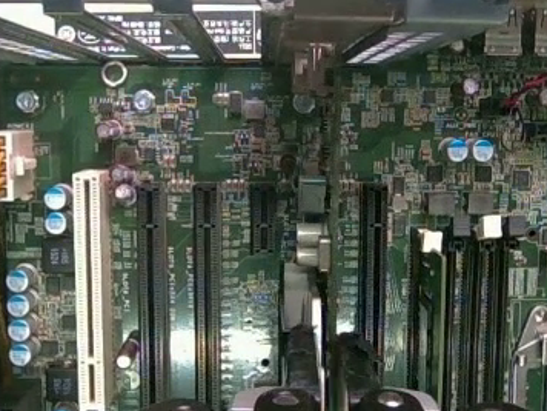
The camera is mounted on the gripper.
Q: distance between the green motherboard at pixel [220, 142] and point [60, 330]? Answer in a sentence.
The direct distance between the green motherboard at pixel [220, 142] and point [60, 330] works out to 0.092 m.
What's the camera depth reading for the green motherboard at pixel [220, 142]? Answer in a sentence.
The green motherboard at pixel [220, 142] lies at roughly 0.223 m from the camera.
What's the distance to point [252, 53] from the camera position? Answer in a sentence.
The estimated depth of point [252, 53] from the camera is 0.205 m.
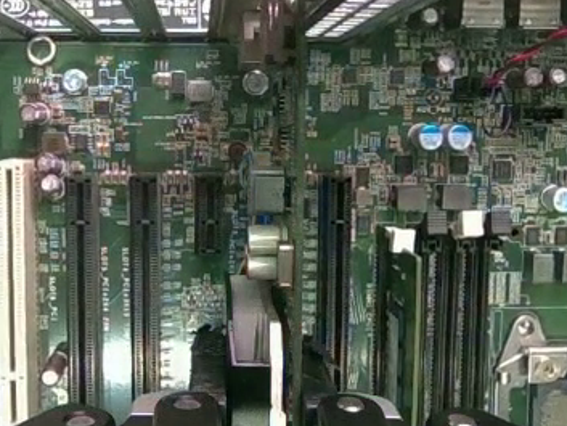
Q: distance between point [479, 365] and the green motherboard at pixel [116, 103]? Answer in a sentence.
The direct distance between point [479, 365] and the green motherboard at pixel [116, 103] works out to 0.150 m.
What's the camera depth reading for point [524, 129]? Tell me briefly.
Point [524, 129] lies at roughly 0.217 m from the camera.
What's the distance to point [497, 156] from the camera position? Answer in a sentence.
The estimated depth of point [497, 156] from the camera is 0.218 m.
